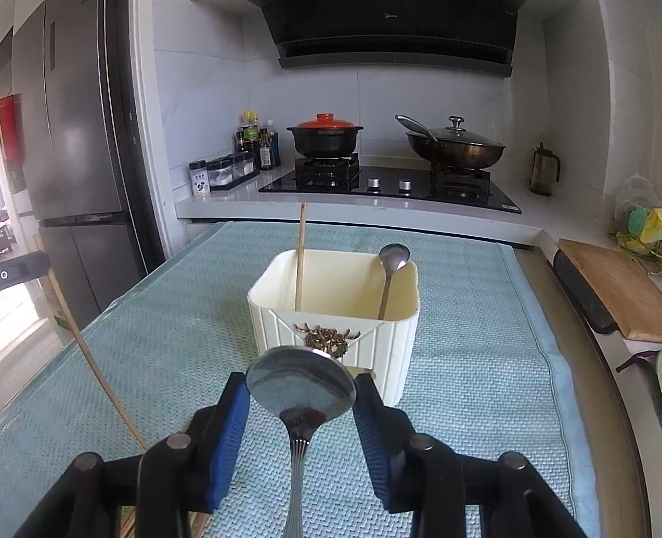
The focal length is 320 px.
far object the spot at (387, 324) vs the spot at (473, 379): spot at (473, 379)
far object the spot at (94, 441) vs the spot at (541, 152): spot at (541, 152)
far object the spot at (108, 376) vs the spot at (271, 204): spot at (271, 204)
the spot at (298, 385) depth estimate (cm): 11
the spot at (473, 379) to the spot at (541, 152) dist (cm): 102
